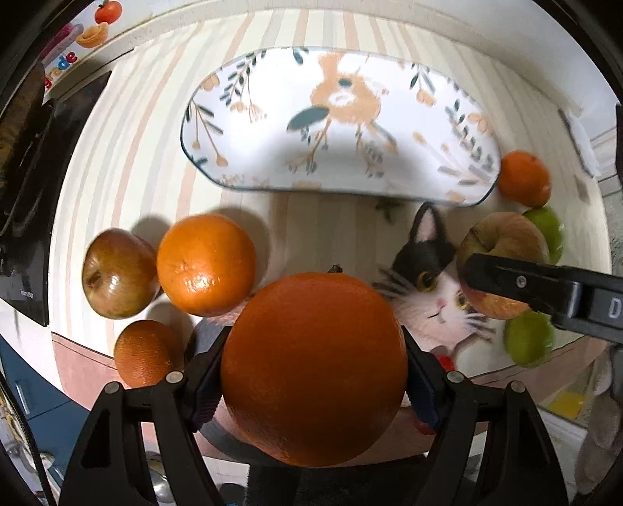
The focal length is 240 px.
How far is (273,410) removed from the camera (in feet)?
0.215

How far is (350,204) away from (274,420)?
15.0cm

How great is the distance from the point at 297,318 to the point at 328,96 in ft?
0.633

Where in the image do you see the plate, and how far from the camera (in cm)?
(389, 117), 17.4 cm

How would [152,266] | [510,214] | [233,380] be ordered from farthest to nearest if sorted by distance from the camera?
1. [152,266]
2. [510,214]
3. [233,380]

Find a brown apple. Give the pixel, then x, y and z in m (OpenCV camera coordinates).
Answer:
[116, 274], at (-0.123, 0.007, 0.112)

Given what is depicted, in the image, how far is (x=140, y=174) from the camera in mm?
170

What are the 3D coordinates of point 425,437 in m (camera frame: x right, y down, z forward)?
(0.105, 0.161, 0.160)

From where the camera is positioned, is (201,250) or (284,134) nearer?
(201,250)

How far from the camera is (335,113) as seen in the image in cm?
17.2

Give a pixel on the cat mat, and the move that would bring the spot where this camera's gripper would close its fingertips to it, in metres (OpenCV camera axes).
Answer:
[432, 288], offset (0.094, -0.016, 0.040)

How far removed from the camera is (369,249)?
0.561ft

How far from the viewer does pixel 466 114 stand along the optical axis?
0.547 ft

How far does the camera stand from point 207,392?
6.9 centimetres

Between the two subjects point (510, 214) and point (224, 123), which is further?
point (224, 123)

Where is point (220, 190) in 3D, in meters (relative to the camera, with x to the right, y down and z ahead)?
(-0.072, -0.057, 0.171)

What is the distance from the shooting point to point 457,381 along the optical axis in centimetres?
6.3

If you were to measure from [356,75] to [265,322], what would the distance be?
228 mm

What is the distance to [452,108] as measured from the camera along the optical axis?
17.2cm

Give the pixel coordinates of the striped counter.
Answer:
(331, 230)

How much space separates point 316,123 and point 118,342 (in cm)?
22.2

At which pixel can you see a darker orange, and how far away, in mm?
(145, 352), 116 mm
